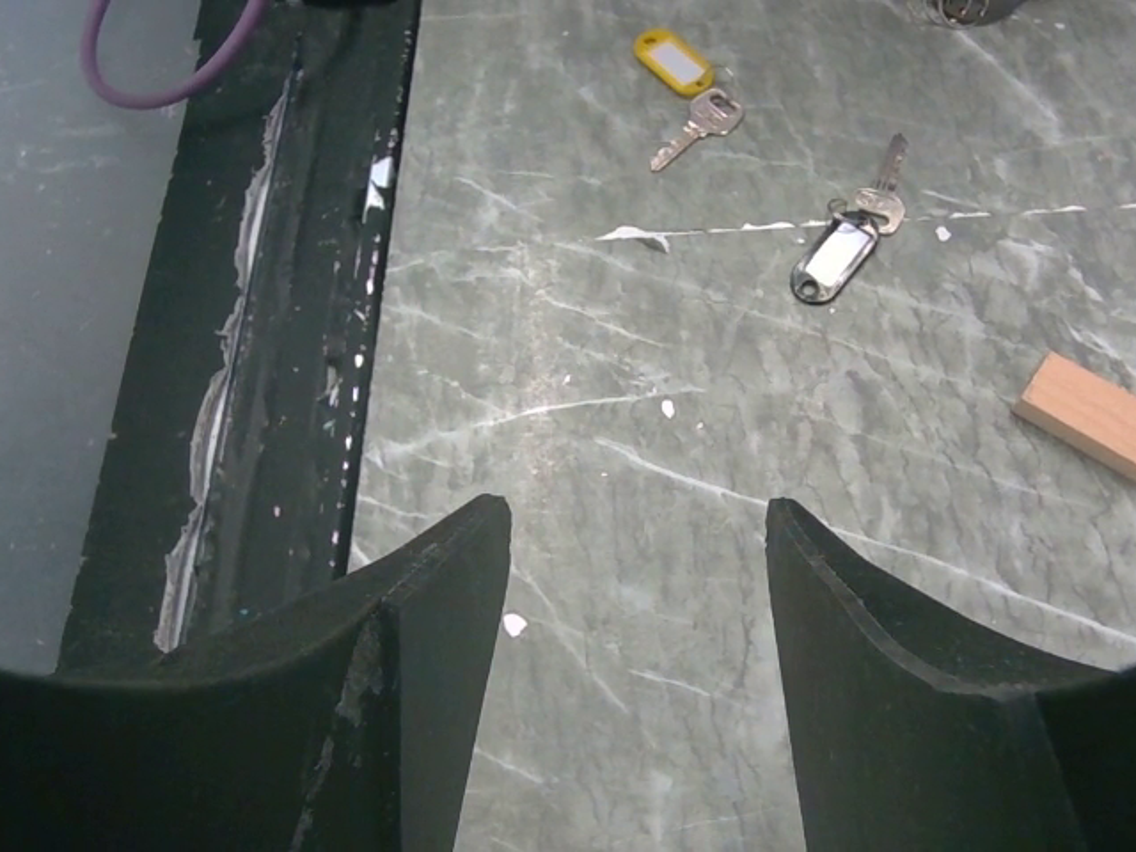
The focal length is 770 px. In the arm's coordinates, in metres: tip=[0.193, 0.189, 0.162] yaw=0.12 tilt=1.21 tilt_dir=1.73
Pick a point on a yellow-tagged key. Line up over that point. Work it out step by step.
Yellow-tagged key: at (661, 48)
Where the gripper would land: (693, 606)
Offset right in the image ≈ -0.013 m
Offset up in the image ≈ 0.269 m
Image right, in the arm's axes = (cos(yaw), sin(yaw)) = (cos(0.12), sin(0.12)) = (0.993, 0.120)
Image up, in the arm's axes = (-sin(yaw), cos(yaw)) = (-0.120, 0.993)
Move = offset right × image right + offset up × image up = -0.013 × (0.993, 0.120) + 0.269 × (-0.120, 0.993) = (-0.045, 0.266) m
Target = tip + move = (0.193, 0.189) + (-0.045, 0.266) = (0.148, 0.455) m
Length of the move = √((-0.045)² + 0.266²) = 0.270 m
Lined up before the move (within 0.02 m)? 0.270 ≥ 0.02, so no
